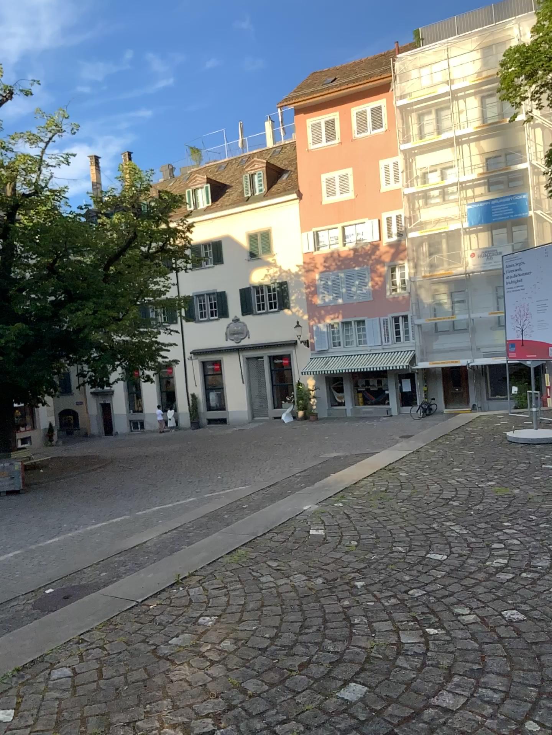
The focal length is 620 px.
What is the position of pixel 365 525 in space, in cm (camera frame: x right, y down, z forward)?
(64, 118, 438)

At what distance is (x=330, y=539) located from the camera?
4086 mm

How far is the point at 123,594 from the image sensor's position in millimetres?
3344

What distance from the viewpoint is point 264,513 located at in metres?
4.88

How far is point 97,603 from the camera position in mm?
3242

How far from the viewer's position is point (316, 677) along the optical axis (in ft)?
7.89

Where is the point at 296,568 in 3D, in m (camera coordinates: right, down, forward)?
(0.13, 1.22, 3.60)

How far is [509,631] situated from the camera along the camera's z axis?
2.66 metres

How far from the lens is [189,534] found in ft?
15.1

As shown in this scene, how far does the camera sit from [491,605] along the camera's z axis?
2.91 meters

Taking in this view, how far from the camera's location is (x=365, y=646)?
2609 millimetres

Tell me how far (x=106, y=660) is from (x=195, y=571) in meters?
1.06

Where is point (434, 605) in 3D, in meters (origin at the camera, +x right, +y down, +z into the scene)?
(0.76, 1.18, 2.95)

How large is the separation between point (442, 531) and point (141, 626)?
6.89 ft
